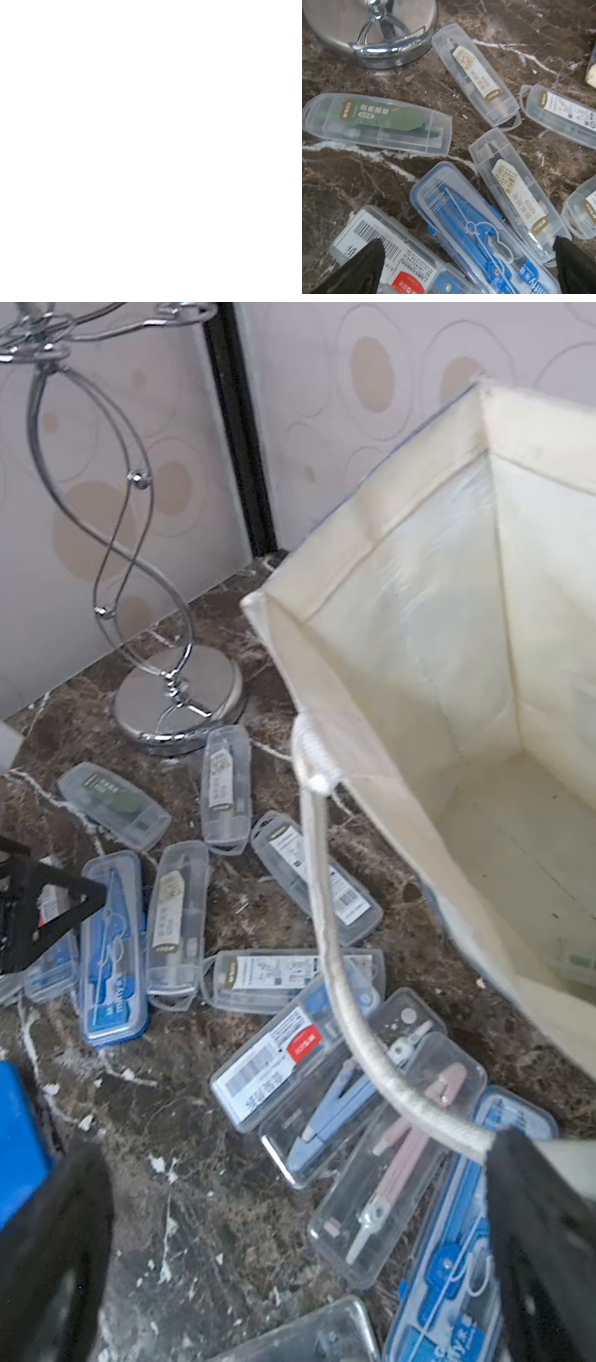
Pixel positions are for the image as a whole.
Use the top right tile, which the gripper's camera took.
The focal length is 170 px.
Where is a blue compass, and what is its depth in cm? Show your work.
Location: (479, 236)
Edges: (459, 266), (506, 224)
Span in the image = sqrt((506 - 459)^2 + (266 - 224)^2) = 63 px
True span ≈ 5.3 cm
Depth = focal length * true span / span in the image = 170 * 5.3 / 63 = 14.3 cm
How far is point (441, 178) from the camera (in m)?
0.156
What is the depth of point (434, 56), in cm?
21.0
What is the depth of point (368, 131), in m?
0.155
